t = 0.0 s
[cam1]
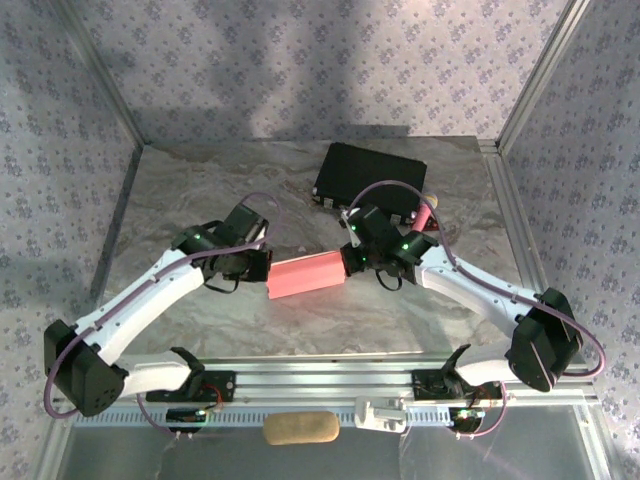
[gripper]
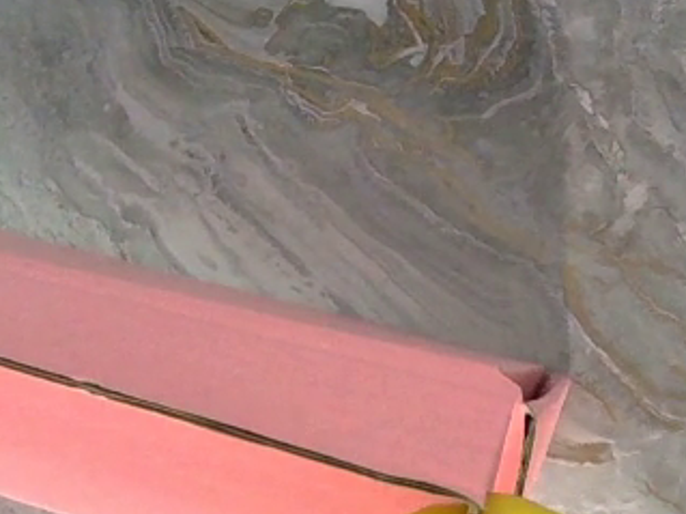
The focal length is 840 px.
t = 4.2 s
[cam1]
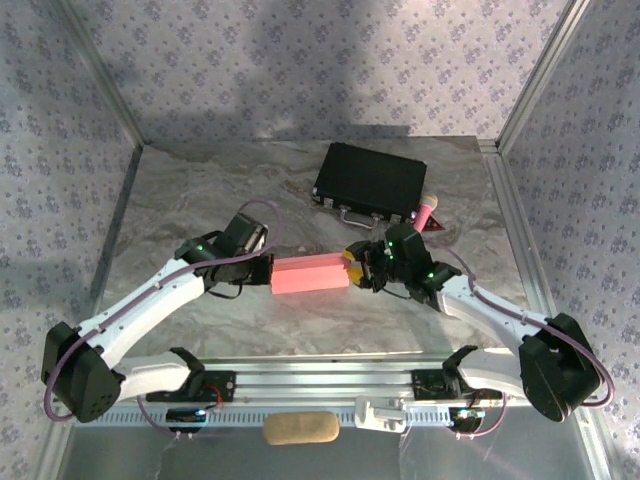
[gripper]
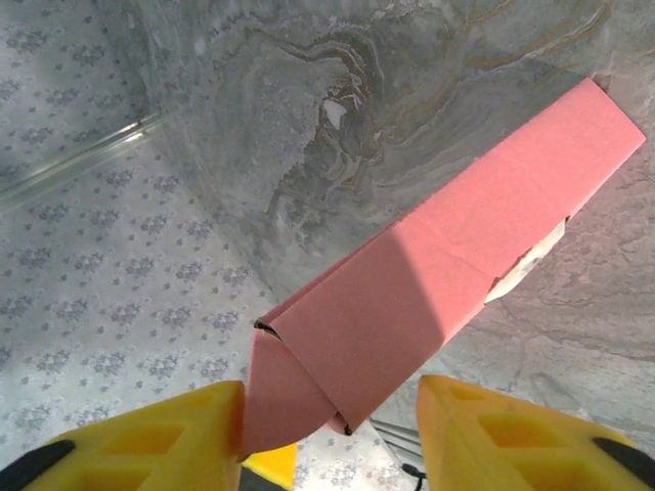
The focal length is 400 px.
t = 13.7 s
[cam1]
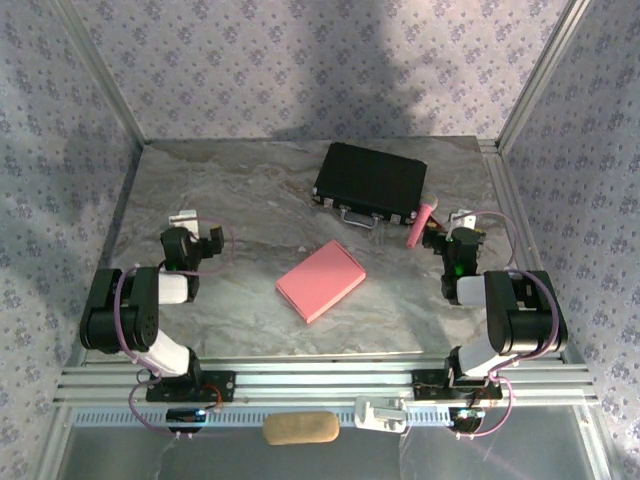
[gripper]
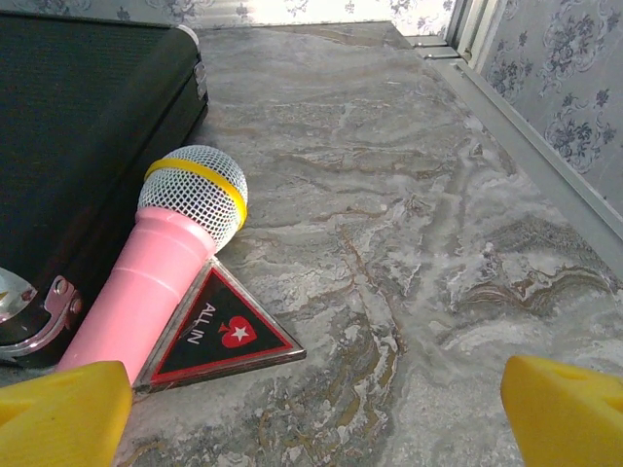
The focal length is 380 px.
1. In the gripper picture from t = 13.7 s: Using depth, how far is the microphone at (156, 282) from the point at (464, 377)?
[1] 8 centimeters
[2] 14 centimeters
[2] 14 centimeters
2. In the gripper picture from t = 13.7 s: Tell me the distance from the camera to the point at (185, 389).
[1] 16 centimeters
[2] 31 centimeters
[1] 16 centimeters
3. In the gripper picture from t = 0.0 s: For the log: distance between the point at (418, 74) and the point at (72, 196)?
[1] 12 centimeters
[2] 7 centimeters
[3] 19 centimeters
[1] 12 centimeters
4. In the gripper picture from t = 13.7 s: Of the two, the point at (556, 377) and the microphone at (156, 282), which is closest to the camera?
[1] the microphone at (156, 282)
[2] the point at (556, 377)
[2] the point at (556, 377)
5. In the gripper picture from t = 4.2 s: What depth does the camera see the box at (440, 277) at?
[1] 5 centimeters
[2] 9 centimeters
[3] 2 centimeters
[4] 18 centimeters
[2] 9 centimeters
